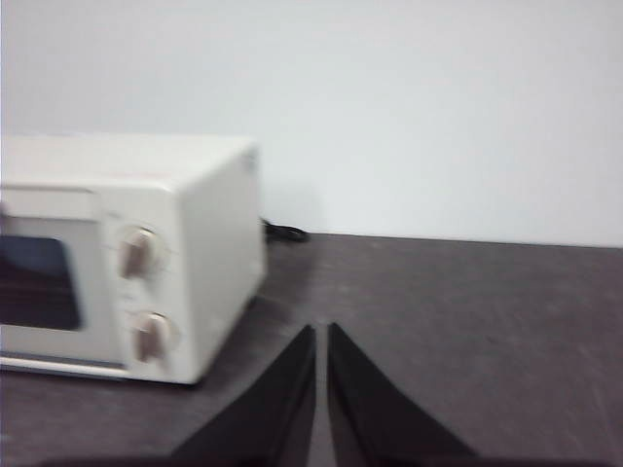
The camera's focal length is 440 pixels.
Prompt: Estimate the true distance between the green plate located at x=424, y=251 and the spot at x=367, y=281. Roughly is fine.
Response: Green plate not found

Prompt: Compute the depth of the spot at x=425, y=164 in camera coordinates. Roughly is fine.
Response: Roughly 697 mm

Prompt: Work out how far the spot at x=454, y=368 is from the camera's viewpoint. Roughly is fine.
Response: Roughly 438 mm

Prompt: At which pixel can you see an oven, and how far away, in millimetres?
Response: x=147, y=262, 335 mm

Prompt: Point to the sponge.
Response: Sponge not found

